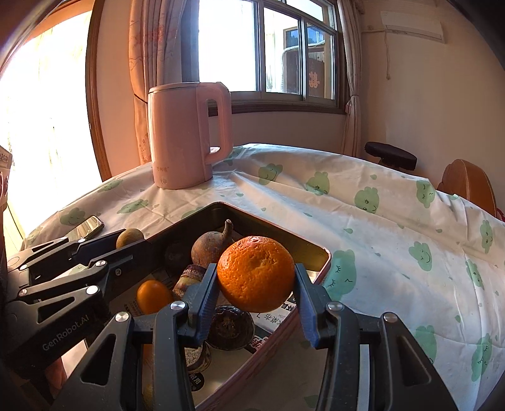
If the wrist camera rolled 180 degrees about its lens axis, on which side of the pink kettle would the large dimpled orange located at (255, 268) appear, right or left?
left
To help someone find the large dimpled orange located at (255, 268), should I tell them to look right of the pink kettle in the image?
yes
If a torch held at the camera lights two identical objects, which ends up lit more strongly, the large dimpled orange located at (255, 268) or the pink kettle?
the large dimpled orange
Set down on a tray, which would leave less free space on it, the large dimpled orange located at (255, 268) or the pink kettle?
the pink kettle
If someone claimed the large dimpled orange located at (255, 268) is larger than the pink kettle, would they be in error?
yes
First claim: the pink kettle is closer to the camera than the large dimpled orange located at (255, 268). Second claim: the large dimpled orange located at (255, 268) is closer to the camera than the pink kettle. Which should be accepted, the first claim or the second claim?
the second claim
